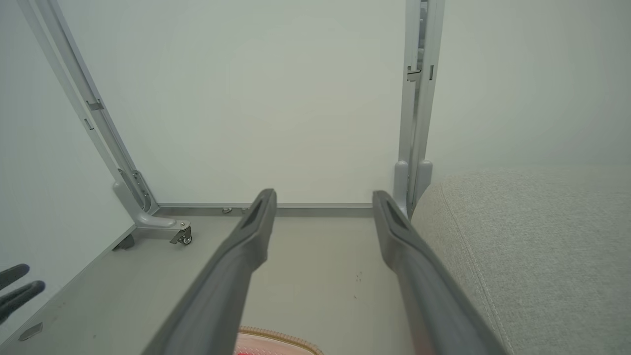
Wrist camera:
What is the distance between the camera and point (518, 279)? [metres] 0.256 meters
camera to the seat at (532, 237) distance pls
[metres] 0.289 meters
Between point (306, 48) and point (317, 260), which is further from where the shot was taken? point (317, 260)
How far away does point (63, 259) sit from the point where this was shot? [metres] 0.674 meters
